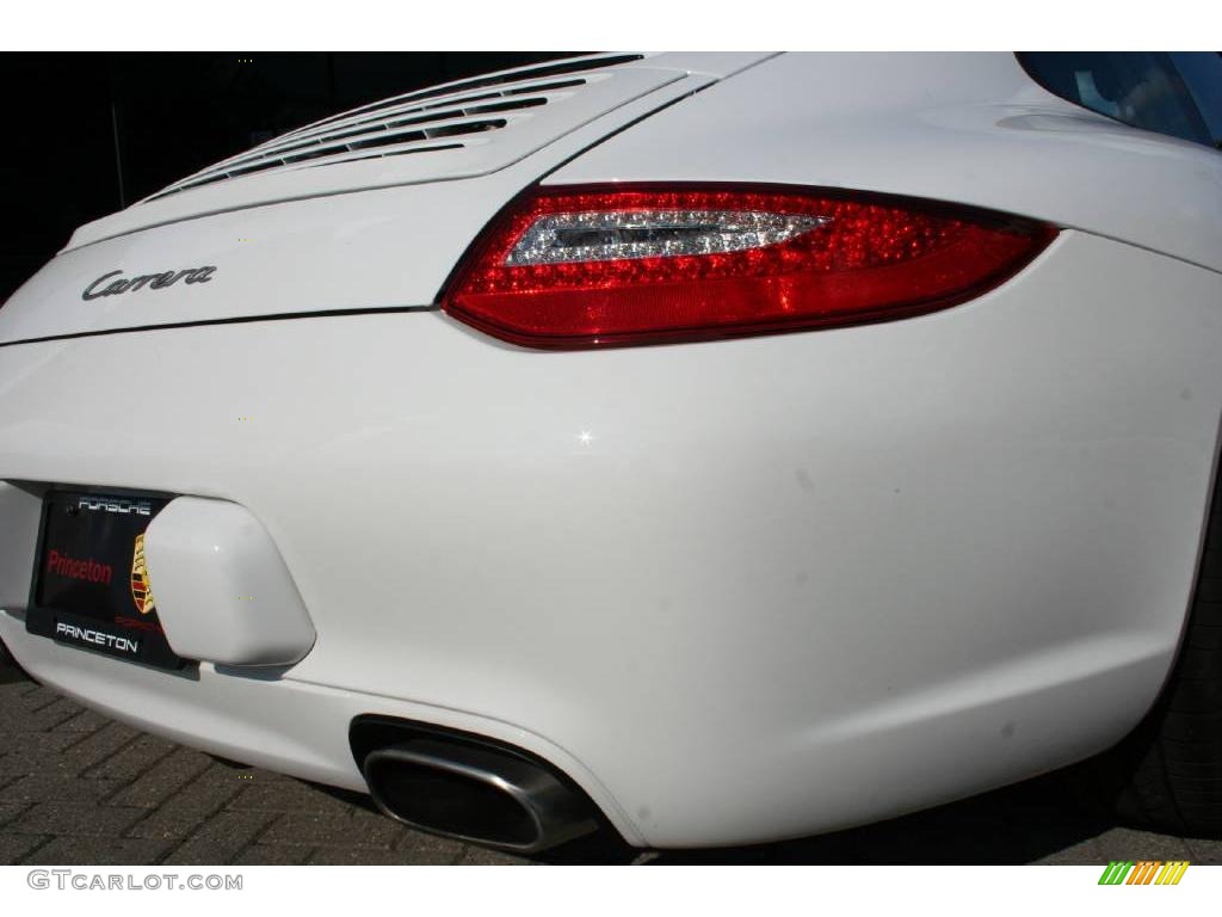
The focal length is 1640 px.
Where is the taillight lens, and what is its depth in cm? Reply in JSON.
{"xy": [721, 264], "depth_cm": 122.3}
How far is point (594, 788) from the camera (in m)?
1.231
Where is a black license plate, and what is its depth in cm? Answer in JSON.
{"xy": [98, 576], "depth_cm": 142.8}
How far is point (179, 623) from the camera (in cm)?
130.8
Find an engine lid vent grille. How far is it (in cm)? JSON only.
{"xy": [417, 119], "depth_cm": 153.7}
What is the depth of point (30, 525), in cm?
146.8
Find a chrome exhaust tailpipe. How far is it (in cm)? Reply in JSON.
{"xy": [476, 794], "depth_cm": 125.9}
